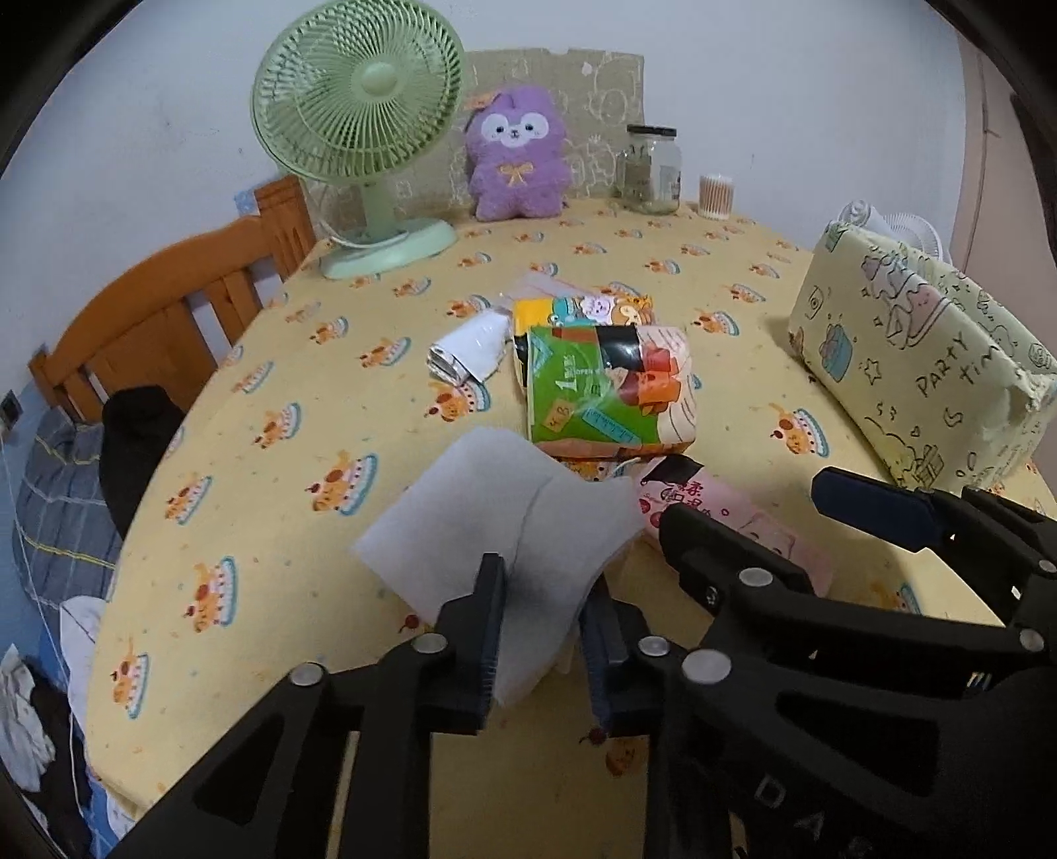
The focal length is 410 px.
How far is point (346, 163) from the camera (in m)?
0.271
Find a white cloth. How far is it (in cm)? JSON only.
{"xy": [493, 493], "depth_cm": 13.7}
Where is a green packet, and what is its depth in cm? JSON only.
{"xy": [611, 392], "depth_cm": 16.3}
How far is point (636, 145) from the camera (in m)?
0.431
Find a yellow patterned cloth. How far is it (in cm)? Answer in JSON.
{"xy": [324, 415], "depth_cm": 22.0}
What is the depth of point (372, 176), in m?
0.304
